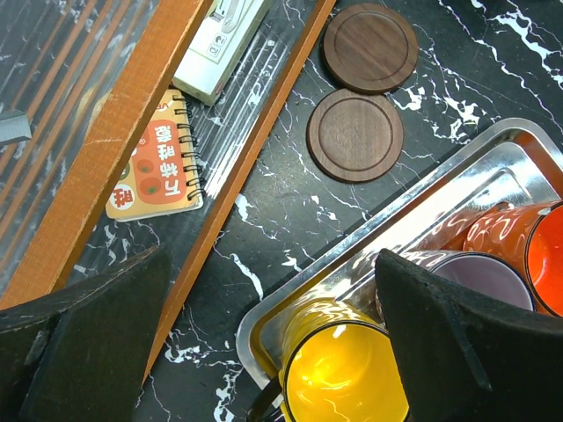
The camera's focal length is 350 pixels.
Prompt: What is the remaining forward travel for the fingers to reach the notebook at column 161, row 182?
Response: ~13.1cm

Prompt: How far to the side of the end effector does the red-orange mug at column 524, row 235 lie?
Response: right 17.6cm

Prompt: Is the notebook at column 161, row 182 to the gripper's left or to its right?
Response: left

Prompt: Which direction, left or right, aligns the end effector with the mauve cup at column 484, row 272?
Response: right

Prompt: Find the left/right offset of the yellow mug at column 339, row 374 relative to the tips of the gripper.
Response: right 5.8cm

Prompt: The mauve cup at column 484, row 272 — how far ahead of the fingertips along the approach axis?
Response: ~4.5cm

